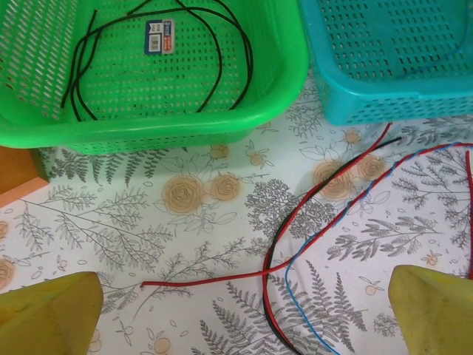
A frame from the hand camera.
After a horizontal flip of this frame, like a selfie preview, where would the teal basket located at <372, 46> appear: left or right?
left
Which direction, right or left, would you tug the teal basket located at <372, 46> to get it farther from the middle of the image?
right
